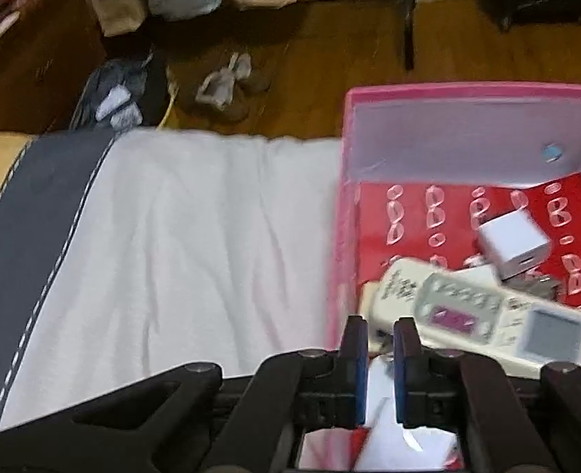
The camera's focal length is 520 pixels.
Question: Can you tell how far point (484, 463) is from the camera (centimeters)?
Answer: 5.9 centimeters

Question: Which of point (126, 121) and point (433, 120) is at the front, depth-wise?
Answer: point (433, 120)

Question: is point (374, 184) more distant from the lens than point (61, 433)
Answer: yes

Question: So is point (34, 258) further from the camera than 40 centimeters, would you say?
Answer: yes

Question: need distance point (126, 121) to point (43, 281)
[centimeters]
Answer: 50.7 centimeters

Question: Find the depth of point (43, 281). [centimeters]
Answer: 48.7 centimeters

